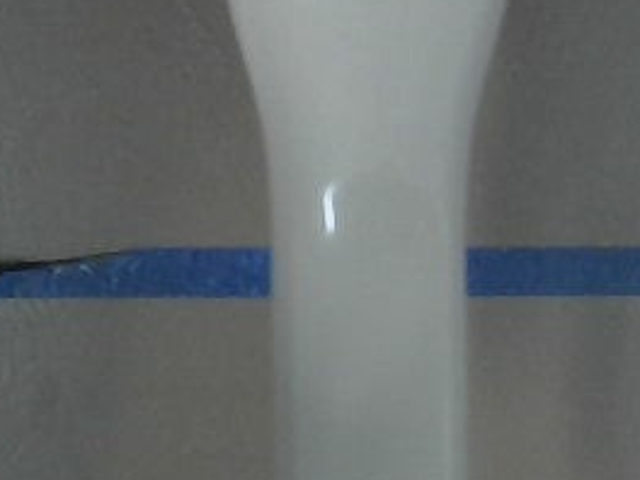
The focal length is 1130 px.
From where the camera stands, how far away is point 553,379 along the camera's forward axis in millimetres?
216

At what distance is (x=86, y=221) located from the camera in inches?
7.74

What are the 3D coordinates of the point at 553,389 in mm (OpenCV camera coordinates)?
(45, 29, 217)

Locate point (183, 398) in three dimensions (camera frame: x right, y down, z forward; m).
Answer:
(-0.026, 0.030, 0.212)

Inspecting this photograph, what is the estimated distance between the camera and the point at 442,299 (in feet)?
0.461

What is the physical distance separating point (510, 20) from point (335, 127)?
6.3cm

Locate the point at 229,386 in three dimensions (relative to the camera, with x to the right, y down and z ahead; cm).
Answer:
(-1.7, 2.8, 21.2)

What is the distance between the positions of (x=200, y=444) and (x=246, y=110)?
0.221ft

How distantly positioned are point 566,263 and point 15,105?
101mm

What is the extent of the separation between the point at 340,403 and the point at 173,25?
7.7 centimetres

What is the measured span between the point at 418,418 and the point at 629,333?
8.8cm

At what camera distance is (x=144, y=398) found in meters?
0.211

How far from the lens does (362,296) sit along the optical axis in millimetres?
138

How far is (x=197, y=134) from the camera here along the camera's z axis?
19.2cm

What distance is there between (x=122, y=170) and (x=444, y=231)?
0.073 m

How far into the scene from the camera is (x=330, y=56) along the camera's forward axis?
137mm

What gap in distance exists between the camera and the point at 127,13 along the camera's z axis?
7.22 inches

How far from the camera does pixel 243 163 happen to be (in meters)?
0.195
